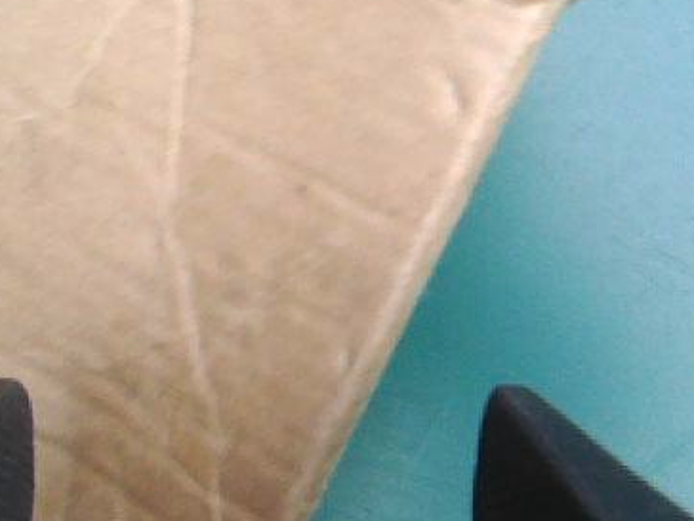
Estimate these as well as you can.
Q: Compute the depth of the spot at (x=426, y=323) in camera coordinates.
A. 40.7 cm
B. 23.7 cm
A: B.
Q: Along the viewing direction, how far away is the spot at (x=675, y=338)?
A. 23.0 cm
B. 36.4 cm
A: A.
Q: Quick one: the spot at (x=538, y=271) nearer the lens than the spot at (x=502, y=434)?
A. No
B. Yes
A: A.
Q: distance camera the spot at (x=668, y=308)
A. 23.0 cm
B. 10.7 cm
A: A.
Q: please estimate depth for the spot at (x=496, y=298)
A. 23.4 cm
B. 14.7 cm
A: A.
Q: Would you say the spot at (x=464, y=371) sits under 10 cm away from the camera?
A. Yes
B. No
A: B.
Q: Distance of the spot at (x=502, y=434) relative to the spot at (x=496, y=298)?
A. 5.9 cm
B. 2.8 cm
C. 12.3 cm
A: C.
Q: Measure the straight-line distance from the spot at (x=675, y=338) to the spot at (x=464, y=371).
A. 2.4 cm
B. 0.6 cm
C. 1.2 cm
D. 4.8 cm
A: D.
